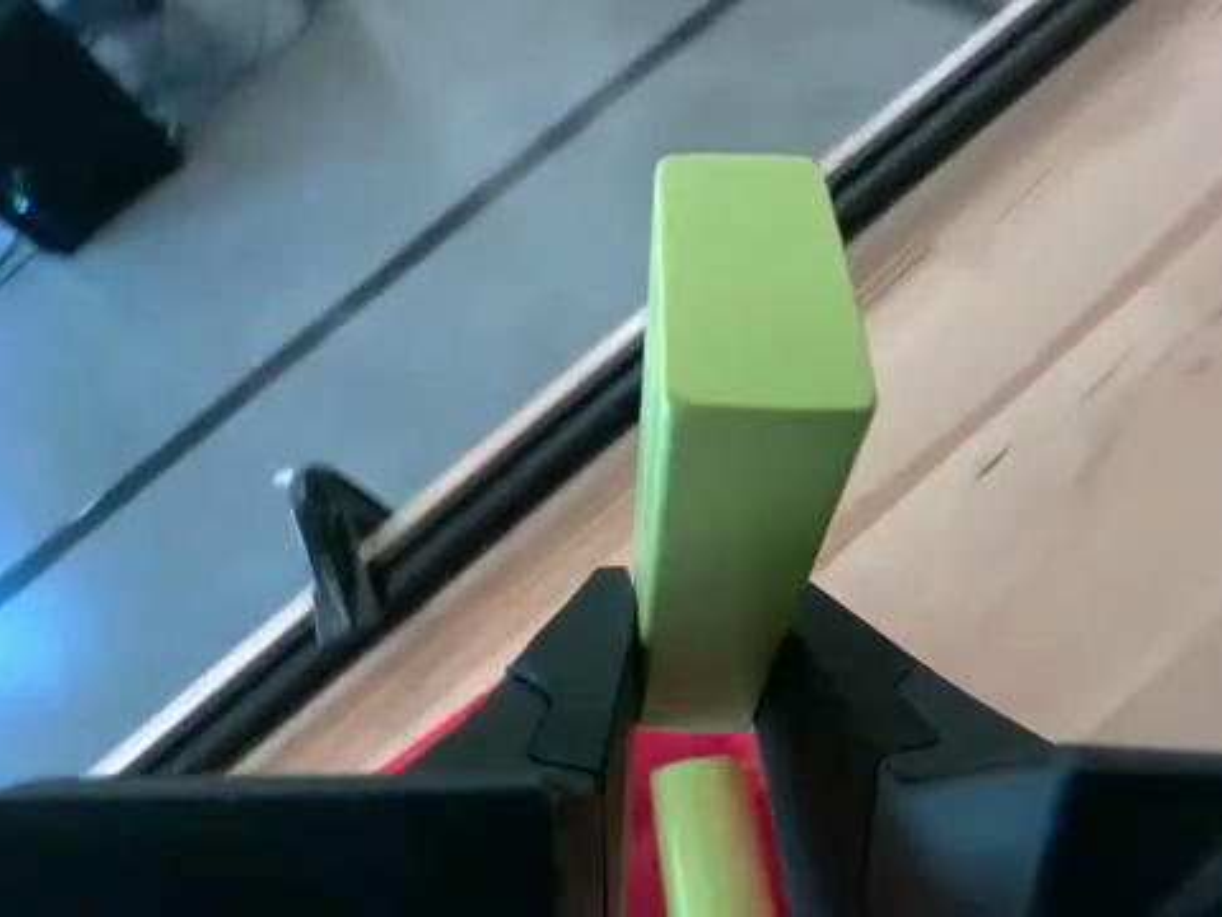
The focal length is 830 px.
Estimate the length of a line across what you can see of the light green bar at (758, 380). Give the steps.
Actual span ≈ 6.3 cm
Edge pixels: (740, 729), (771, 157)
Span in pixels = √((771 − 740)² + (729 − 157)²) = 573 px
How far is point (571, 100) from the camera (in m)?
2.006
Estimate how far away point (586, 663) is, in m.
0.077
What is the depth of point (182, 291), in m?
2.164
